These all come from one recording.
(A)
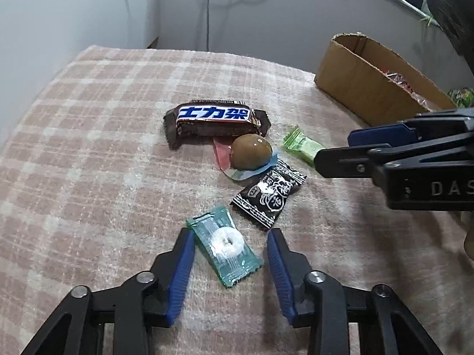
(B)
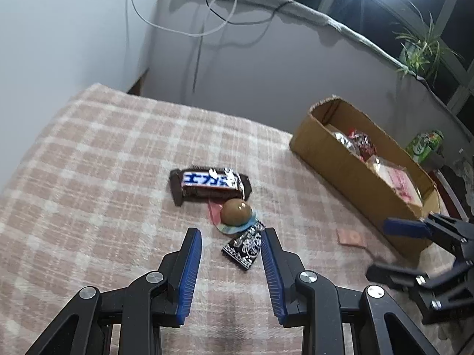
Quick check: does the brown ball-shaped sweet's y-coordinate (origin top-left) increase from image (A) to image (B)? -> yes
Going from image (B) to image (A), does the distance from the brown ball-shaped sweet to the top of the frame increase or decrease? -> decrease
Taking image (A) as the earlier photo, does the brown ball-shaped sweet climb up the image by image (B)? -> no
